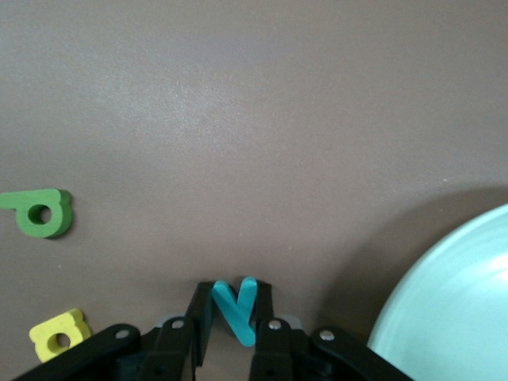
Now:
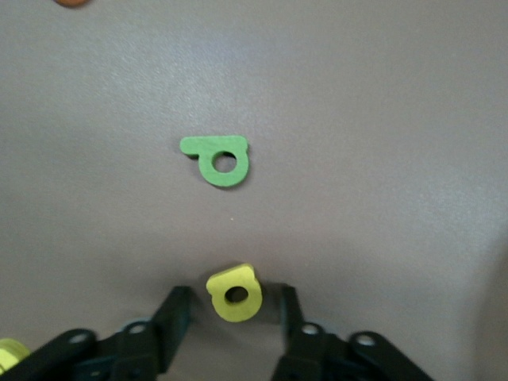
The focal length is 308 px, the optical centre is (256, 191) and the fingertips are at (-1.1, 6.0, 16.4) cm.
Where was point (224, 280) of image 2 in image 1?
[46, 328]
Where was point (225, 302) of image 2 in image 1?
[48, 349]
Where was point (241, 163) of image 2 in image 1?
[56, 214]
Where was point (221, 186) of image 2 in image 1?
[40, 237]
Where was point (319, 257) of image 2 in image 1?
[146, 298]
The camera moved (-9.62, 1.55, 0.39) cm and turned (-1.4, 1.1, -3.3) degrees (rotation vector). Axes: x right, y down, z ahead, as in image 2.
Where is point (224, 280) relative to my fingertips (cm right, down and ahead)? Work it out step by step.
Match in image 1: (46, 328)
Lens distortion: small
With the camera's turn undone = (46, 328) rotated by (1.4, -1.1, 3.3) degrees = (32, 308)
Shift in x = 32 - 224 = -192 px
Pixels from centre = 32 - 256 = -224 px
Depth = (focal length · move right - pixels from centre · move ahead) / shift = (308 · (-9.62) - (-224) · 0.39) / (-192) = (-2962.96 - (-87.36)) / (-192) = -2875.6 / (-192) = 15.0 cm
Right of the camera = (x - centre x) · depth / focal length = (224 - 256) · 15.0 / 308 = -1.6 cm
Down from the camera = (y - centre y) · depth / focal length = (280 - 191) · 15.0 / 308 = 4.3 cm
From the fingertips = (right, down, depth) - fingertips = (-1.6, 4.3, 15.0) - (-1.1, 6.0, 16.4) = (-0.5, -1.7, -1.4) cm
If I closed now, would that point be between the fingertips? no
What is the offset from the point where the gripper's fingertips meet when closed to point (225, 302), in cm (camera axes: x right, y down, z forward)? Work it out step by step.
Match in image 1: (48, 349)
Lens distortion: small
With the camera's turn undone = (48, 349) rotated by (1.4, -1.1, 3.3) degrees = (33, 329)
Shift in x = 33 - 225 = -192 px
Pixels from centre = 33 - 256 = -223 px
Depth = (focal length · move right - pixels from centre · move ahead) / shift = (308 · (-9.62) - (-223) · 0.39) / (-192) = (-2962.96 - (-86.97)) / (-192) = -2875.99 / (-192) = 15.0 cm
Right of the camera = (x - centre x) · depth / focal length = (225 - 256) · 15.0 / 308 = -1.5 cm
Down from the camera = (y - centre y) · depth / focal length = (302 - 191) · 15.0 / 308 = 5.4 cm
From the fingertips = (right, down, depth) - fingertips = (-1.5, 5.4, 15.0) - (-1.1, 6.0, 16.4) = (-0.4, -0.6, -1.4) cm
If I closed now, would that point be between the fingertips? yes
